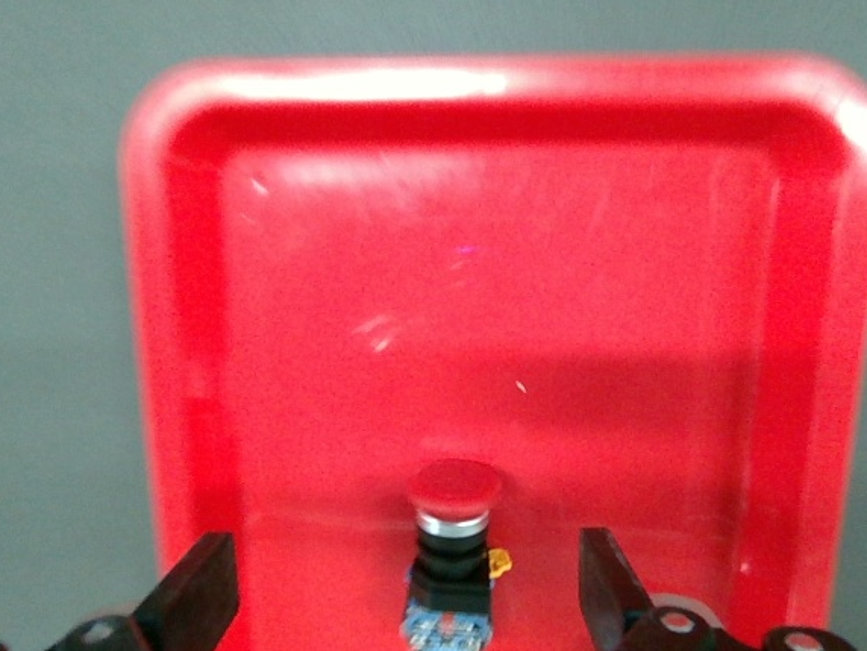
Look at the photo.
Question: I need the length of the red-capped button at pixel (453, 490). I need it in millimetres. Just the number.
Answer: 38

